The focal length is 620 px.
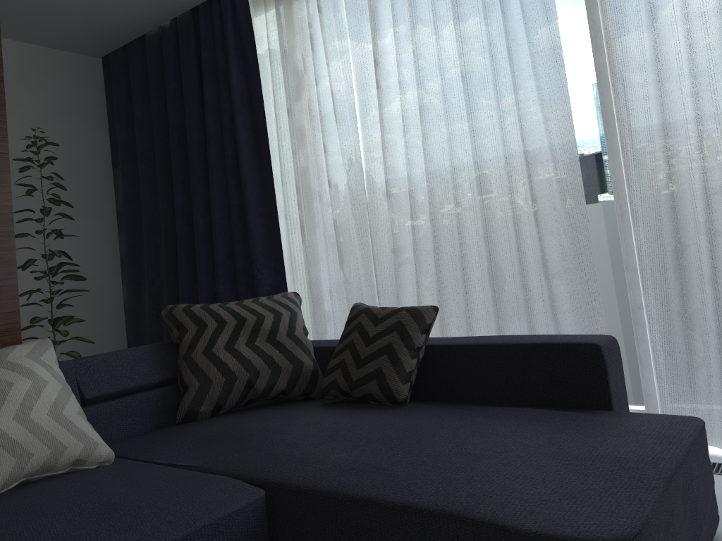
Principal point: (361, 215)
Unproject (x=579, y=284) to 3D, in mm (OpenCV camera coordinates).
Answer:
(909, 291, 2586)

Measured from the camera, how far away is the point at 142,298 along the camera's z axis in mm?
4374

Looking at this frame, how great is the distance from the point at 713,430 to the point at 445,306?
117 cm

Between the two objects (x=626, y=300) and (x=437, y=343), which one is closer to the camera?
(x=437, y=343)

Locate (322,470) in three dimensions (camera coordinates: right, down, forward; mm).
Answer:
(-97, 643, 1567)

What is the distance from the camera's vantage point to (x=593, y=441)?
5.12 feet

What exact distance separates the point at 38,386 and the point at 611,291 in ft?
7.05

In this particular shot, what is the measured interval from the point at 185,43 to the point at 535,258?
8.64ft

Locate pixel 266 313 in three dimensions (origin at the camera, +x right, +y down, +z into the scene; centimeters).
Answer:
(-38, 40, 253)

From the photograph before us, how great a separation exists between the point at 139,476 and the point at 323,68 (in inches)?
91.9

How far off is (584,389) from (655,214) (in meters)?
0.83

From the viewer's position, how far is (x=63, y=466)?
68.6 inches

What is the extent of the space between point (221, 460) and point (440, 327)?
4.67 ft

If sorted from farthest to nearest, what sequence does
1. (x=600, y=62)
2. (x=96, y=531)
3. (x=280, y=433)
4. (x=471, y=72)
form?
(x=471, y=72)
(x=600, y=62)
(x=280, y=433)
(x=96, y=531)

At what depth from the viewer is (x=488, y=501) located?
1282 mm

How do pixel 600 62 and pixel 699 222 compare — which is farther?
pixel 600 62

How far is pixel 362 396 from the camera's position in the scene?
219 cm

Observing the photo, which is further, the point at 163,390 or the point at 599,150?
the point at 599,150

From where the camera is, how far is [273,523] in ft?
5.13

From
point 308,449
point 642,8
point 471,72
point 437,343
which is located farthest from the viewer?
point 471,72

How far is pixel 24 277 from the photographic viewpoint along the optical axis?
3.96 m

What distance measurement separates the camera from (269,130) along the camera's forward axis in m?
3.68

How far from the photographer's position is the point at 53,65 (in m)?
4.31
